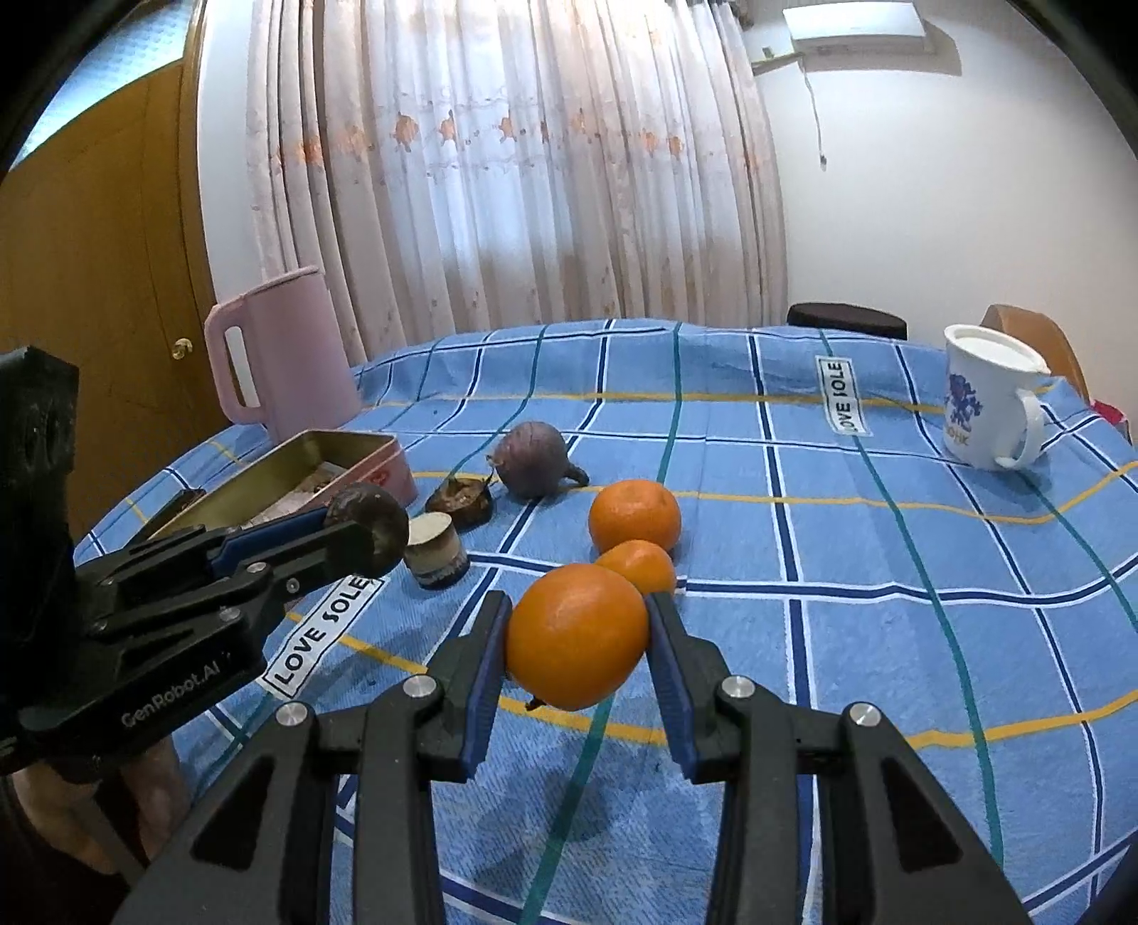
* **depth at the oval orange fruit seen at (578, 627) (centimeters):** 9.7
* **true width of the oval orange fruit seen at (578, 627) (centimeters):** 3.3
